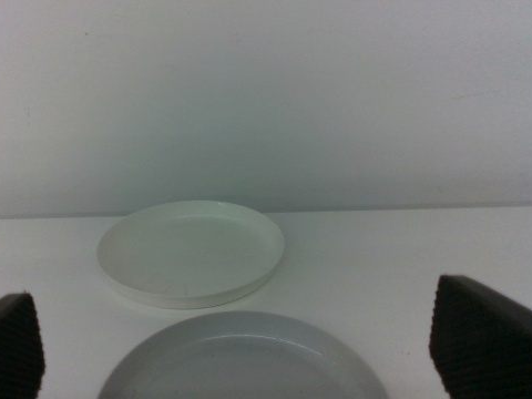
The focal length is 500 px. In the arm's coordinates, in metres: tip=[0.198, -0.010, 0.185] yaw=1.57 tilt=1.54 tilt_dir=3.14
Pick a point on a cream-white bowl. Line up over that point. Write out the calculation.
Cream-white bowl: at (192, 266)
Where the gripper would land: below the picture
Gap right in the picture ≈ -0.032 m
Gap up in the picture ≈ 0.335 m
Picture right, in the arm's axes = (cos(yaw), sin(yaw)) = (cos(1.57), sin(1.57)) = (0.001, 1.000)
Picture up, in the arm's axes = (-sin(yaw), cos(yaw)) = (-1.000, 0.001)
Move = gap right * picture right + gap up * picture up = -0.032 * (0.001, 1.000) + 0.335 * (-1.000, 0.001) = (-0.335, -0.032) m
Goal = tip + move = (0.198, -0.010) + (-0.335, -0.032) = (-0.137, -0.042) m
Distance to move = sqrt((-0.335)^2 + (-0.032)^2) = 0.337 m
Lined up before moving (within 0.02 m)? 0.337 >= 0.02, so no
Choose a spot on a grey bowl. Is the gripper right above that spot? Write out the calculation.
Grey bowl: at (241, 357)
Where the gripper would land: below the picture
Gap right in the picture ≈ 0.010 m
Gap up in the picture ≈ 0.201 m
Picture right, in the arm's axes = (cos(yaw), sin(yaw)) = (cos(1.57), sin(1.57)) = (0.001, 1.000)
Picture up, in the arm's axes = (-sin(yaw), cos(yaw)) = (-1.000, 0.001)
Move = gap right * picture right + gap up * picture up = 0.010 * (0.001, 1.000) + 0.201 * (-1.000, 0.001) = (-0.201, 0.010) m
Goal = tip + move = (0.198, -0.010) + (-0.201, 0.010) = (-0.003, 0.000) m
Distance to move = sqrt((-0.201)^2 + 0.010^2) = 0.201 m
Lined up (within 0.02 m)? 0.201 >= 0.02, so no
